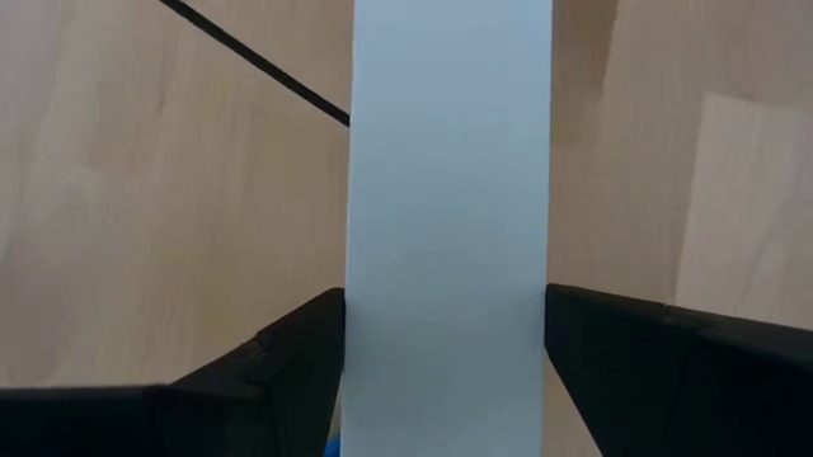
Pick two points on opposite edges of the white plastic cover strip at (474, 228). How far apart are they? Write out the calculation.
Actual size ≈ 5.0 cm
Edge pixels: (349, 225), (547, 231)
Size in pixels = √((547 - 349)² + (231 - 225)²) = 198 px
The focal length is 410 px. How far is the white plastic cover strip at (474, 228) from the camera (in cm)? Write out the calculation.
Depth = focal length · actual size / size in pixels = 410 · 5.0 / 198 = 10.4 cm
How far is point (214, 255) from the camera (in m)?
0.155
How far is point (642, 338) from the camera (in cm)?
7.1
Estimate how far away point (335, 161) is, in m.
0.159
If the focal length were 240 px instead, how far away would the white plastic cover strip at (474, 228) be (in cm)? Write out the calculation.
Depth = focal length · actual size / size in pixels = 240 · 5.0 / 198 = 6.1 cm
